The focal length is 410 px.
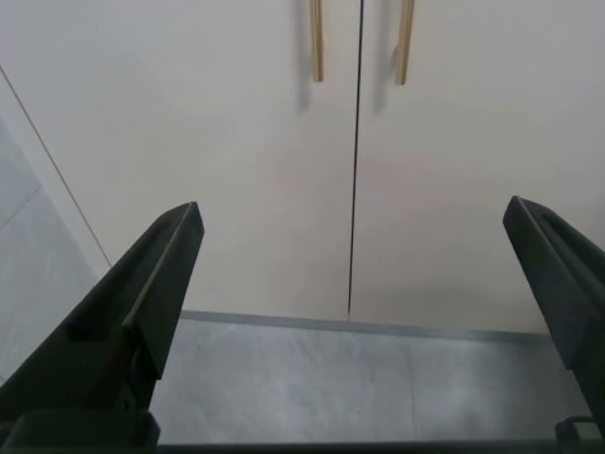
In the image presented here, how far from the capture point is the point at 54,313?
0.580 metres

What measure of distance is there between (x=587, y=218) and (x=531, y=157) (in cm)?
12.4

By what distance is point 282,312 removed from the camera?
2.219 ft

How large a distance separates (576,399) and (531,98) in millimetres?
534

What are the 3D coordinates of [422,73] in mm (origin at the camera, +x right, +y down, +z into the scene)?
(112, -142, 385)

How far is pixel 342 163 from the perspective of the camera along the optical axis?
0.466 meters

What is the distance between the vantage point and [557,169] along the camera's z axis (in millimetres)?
437

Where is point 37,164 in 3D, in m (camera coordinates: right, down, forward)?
(-0.320, -0.075, 0.524)

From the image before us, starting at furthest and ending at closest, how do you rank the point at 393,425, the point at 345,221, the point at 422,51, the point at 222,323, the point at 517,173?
1. the point at 222,323
2. the point at 393,425
3. the point at 345,221
4. the point at 517,173
5. the point at 422,51

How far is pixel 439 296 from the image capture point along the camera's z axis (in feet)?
1.994

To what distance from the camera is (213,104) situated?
17.12 inches

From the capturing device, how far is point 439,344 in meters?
0.744

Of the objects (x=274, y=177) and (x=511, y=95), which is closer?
(x=511, y=95)

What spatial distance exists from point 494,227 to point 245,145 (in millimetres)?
315

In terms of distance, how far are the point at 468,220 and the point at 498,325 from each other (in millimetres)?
241

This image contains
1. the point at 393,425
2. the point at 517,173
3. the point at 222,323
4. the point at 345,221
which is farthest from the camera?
the point at 222,323

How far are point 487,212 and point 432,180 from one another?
8.3cm

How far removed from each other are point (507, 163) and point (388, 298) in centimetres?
26.9

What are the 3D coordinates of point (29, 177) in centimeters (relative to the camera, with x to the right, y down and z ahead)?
(-33.1, -6.0, 52.6)

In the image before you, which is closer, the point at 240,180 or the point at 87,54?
the point at 87,54

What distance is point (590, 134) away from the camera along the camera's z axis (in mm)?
405

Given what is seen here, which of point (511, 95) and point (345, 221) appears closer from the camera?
point (511, 95)

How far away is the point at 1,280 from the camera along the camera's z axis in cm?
50.1
